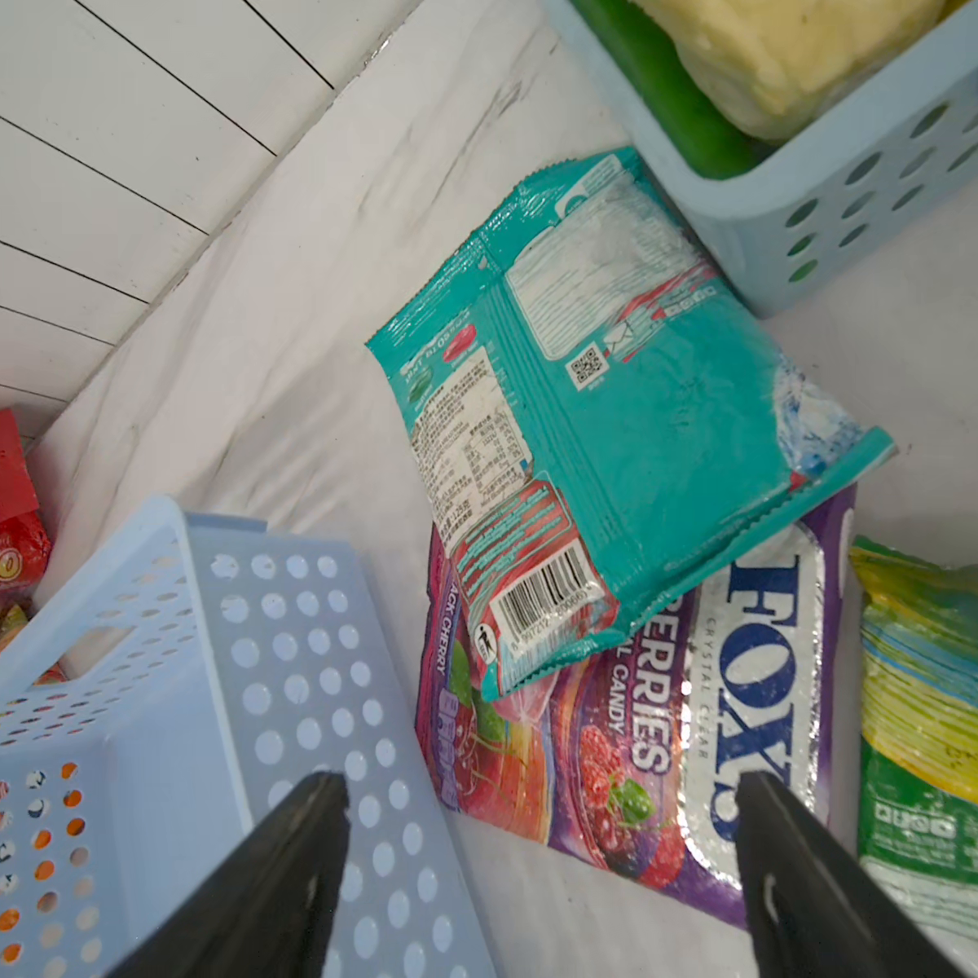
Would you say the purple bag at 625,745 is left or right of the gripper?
right
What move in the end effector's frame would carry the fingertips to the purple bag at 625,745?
2.5 centimetres to the right; 5.2 centimetres down; 5.5 centimetres forward
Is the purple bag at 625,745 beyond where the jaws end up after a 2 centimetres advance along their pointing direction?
yes
